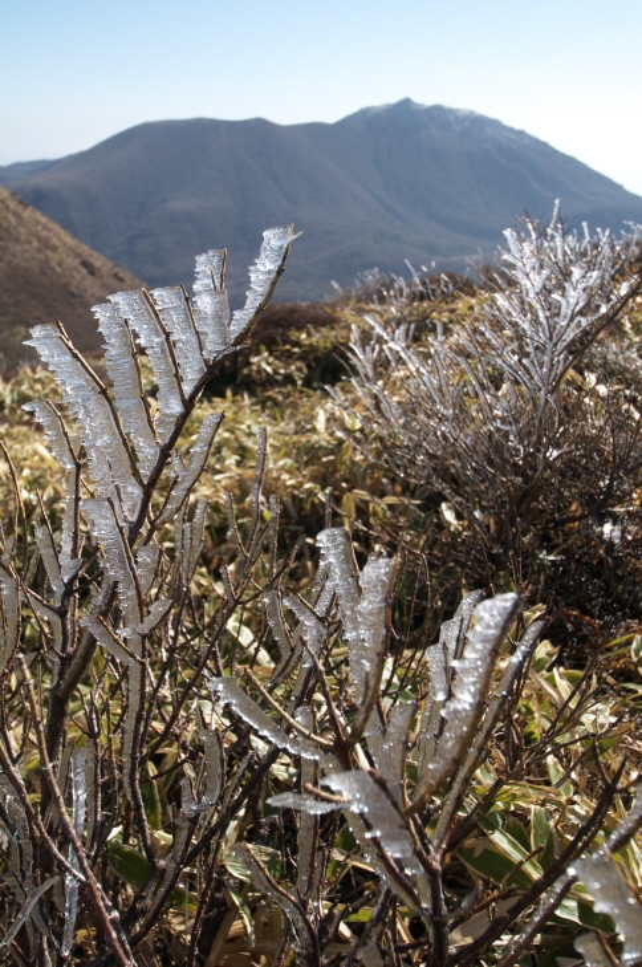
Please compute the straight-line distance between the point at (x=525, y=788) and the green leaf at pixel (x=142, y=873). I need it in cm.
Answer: ~34.3 cm
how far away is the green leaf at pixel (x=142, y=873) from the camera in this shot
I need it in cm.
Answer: ~83.2 cm
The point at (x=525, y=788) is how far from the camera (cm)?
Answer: ~87.0 cm
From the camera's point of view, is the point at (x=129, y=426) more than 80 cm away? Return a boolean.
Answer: False
